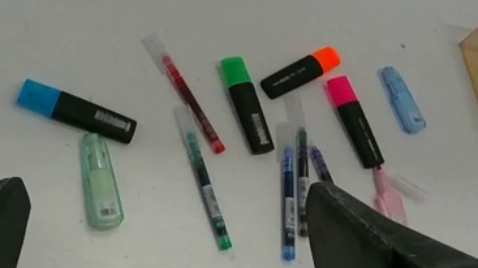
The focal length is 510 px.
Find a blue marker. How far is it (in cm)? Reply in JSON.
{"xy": [403, 100], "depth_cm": 58.1}
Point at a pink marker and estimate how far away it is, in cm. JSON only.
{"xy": [386, 197], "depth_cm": 51.8}
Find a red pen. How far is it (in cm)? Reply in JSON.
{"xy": [188, 98], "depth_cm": 50.0}
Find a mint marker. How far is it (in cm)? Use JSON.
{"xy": [100, 182], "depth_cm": 42.7}
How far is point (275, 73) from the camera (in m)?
0.545
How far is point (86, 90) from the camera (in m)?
0.477
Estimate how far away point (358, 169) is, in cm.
53.2
